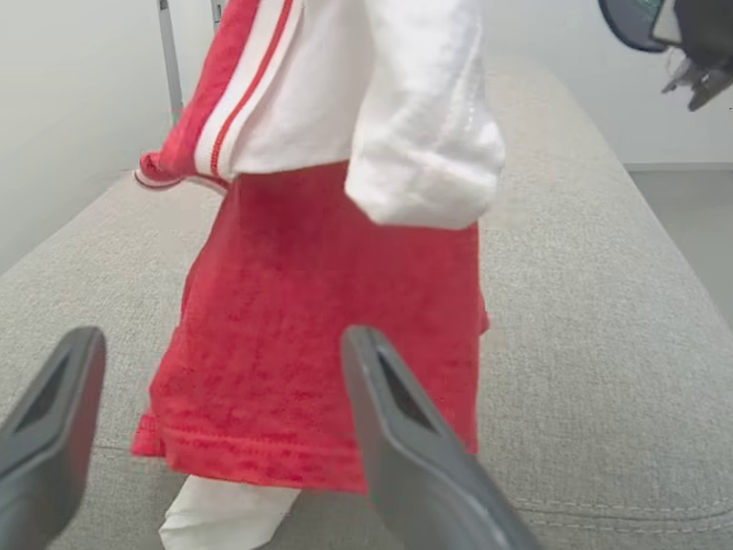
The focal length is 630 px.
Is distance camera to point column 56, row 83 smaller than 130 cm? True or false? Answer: True.
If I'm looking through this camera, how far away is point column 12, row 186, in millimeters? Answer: Somewhere near 856 mm.
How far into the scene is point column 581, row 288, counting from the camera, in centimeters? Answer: Estimated at 39.6 cm.
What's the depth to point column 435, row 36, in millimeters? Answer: That's 148 mm.
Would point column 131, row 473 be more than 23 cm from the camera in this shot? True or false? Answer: True.
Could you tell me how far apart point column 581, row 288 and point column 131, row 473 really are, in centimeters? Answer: Close to 27.9 cm.
